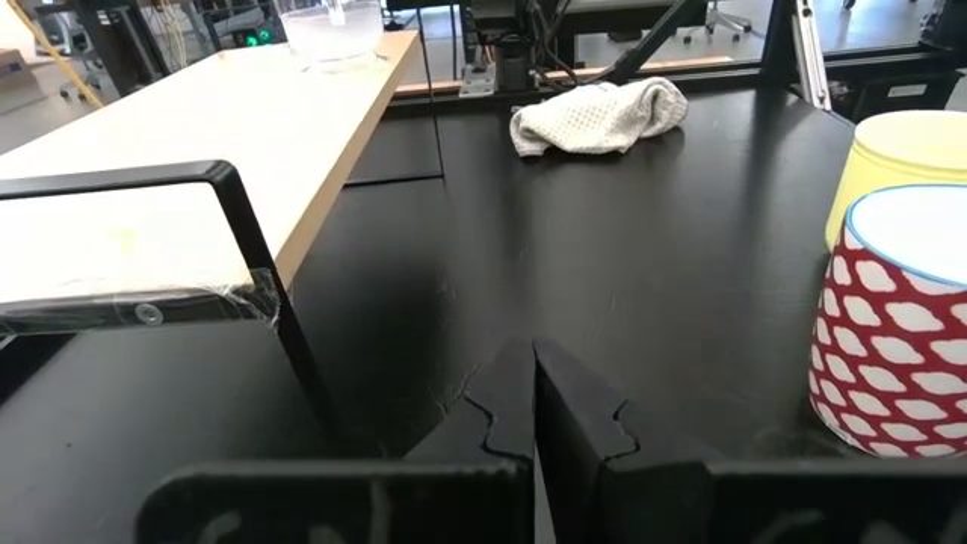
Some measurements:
- If the photo is cropped starting at the lower edge, would the patterned mug at <887, 357> be removed before the yellow mug at <898, 145>?
= yes
- In a left-right flipped copy of this image, is the yellow mug at <898, 145> to the left or right of the gripper?
= left
- If this image loads line by line from the bottom up, which of the yellow mug at <898, 145> or the patterned mug at <887, 357> appears on screen first?
= the patterned mug
